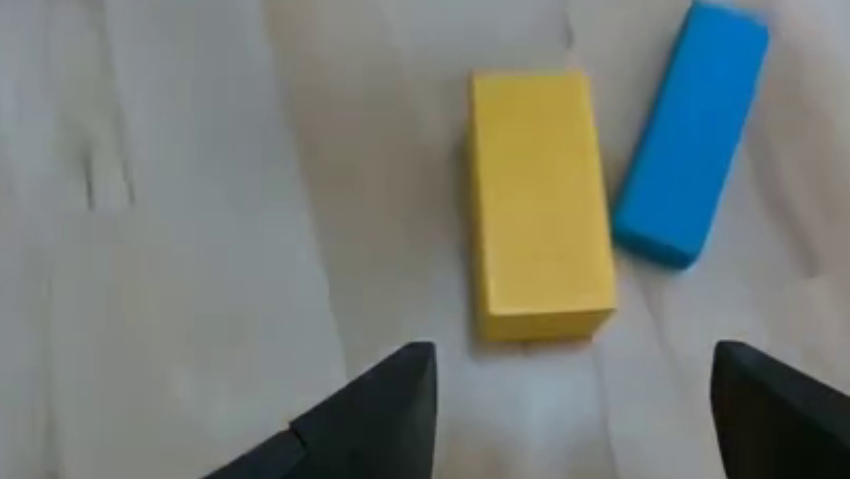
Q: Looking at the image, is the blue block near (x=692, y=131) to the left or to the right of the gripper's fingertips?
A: right
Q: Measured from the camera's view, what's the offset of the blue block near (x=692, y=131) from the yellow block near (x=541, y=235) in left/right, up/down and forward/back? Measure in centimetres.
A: right: 4.2, then up: 2.9, then forward: 2.7
